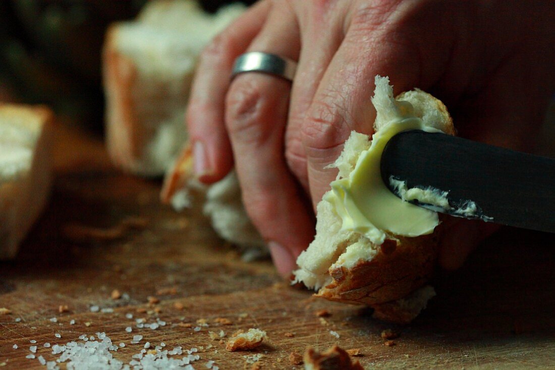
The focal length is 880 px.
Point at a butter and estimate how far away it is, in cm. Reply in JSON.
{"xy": [373, 193], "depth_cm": 24.9}
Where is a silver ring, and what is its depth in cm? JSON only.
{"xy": [265, 65], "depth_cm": 30.9}
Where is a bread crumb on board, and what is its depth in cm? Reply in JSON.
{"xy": [245, 340], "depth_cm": 26.1}
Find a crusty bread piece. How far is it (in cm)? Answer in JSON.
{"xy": [354, 250], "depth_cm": 24.7}
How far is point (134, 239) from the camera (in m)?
0.356
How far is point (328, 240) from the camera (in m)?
0.259
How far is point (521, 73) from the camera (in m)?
0.281
